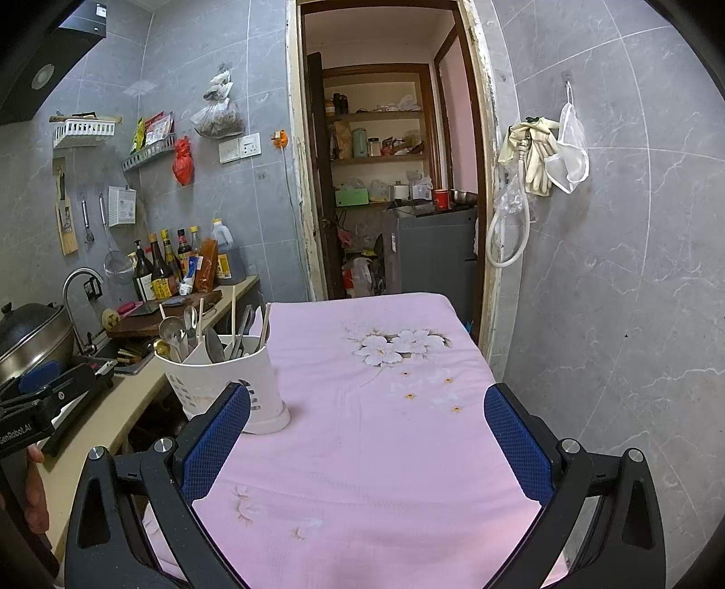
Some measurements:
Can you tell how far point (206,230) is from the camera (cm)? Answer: About 94.5 centimeters.
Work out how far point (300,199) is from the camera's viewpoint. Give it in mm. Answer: About 925 millimeters.
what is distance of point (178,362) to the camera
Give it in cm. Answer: About 34.4 centimeters.
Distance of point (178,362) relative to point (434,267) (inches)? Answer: About 49.9 inches.
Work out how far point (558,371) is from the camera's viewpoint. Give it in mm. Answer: About 757 millimeters.
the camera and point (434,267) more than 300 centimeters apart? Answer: No.
